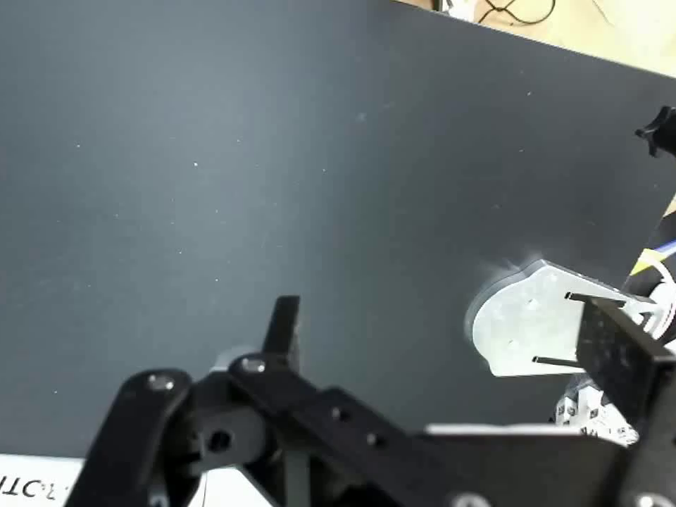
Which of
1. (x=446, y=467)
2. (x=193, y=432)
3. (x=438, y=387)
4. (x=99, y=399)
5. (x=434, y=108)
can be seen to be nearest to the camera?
(x=446, y=467)

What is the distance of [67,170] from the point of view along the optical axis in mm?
568

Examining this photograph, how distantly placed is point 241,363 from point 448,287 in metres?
0.618

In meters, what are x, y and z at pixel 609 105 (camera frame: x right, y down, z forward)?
(0.321, -0.175, 0.607)

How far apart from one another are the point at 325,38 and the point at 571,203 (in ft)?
1.234

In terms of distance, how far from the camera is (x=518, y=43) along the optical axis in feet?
1.843

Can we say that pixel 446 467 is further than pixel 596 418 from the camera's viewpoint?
No

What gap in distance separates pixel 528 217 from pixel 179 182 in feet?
1.429

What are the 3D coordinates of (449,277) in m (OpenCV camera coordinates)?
(0.152, 0.032, 0.698)

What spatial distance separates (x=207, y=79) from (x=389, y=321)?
391mm

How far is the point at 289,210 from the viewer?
622 mm

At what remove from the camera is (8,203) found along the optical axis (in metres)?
0.576

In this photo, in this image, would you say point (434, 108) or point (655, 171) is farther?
point (655, 171)

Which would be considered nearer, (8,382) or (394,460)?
(394,460)

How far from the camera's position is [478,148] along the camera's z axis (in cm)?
61.4

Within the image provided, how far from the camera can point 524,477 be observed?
3.33 inches

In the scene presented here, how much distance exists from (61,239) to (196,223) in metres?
0.154

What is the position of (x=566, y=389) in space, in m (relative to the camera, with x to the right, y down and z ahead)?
(0.372, 0.222, 0.835)

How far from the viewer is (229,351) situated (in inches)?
28.01

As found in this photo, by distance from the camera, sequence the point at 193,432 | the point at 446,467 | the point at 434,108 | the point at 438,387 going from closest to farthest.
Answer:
the point at 446,467, the point at 193,432, the point at 434,108, the point at 438,387

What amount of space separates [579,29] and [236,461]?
5.328 feet

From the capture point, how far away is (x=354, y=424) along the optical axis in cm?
8.8

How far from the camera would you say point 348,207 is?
63.0cm
